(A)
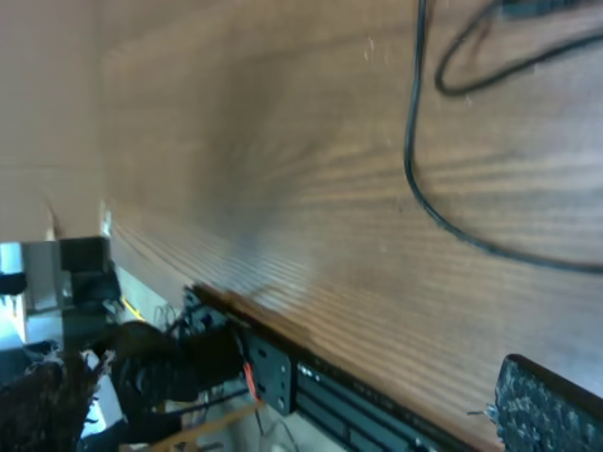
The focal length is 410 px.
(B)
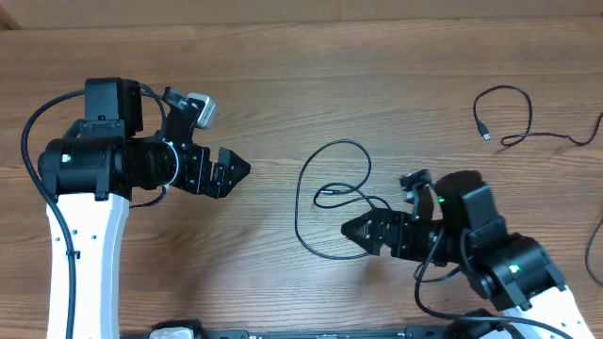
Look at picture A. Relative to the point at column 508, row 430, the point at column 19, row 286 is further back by 118.6 cm.
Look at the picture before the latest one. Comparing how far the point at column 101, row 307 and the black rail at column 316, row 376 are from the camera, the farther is the point at column 101, row 307.
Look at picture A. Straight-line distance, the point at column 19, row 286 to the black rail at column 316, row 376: 127.8 cm.
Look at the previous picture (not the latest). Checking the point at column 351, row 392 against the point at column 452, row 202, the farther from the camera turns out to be the point at column 351, row 392.
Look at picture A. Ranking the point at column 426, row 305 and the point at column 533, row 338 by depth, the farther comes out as the point at column 426, row 305.
